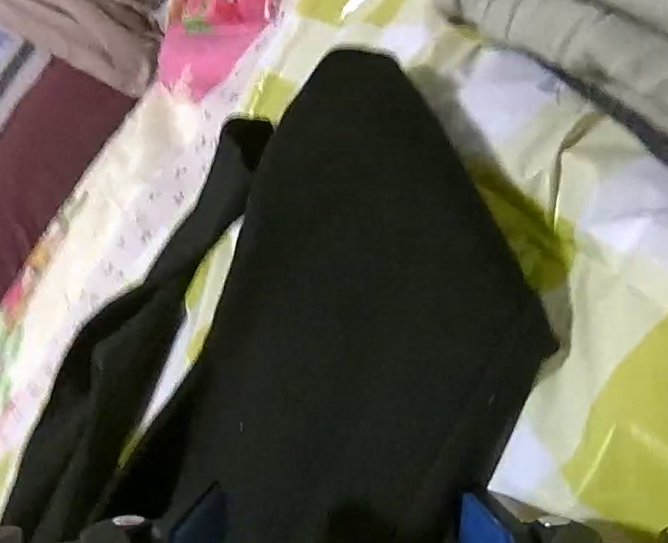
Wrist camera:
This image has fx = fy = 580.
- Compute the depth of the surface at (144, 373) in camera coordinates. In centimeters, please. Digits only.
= 35.4
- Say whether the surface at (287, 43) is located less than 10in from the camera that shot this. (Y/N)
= N.
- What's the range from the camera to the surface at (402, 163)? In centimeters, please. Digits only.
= 18.6
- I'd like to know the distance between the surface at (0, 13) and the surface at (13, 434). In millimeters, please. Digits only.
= 1824
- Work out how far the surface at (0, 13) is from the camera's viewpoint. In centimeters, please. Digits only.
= 172.1
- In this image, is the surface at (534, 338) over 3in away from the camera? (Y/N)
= Y.
